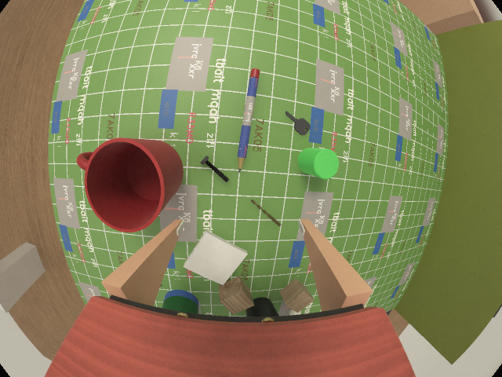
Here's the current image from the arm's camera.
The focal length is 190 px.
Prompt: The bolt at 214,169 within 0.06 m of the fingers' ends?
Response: No.

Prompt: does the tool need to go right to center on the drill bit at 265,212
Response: Yes.

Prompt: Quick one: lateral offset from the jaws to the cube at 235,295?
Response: Left by 0.013 m.

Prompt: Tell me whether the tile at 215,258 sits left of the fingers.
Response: Yes.

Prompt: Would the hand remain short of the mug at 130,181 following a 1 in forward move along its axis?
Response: Yes.

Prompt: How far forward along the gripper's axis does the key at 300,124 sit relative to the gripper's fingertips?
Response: 0.114 m.

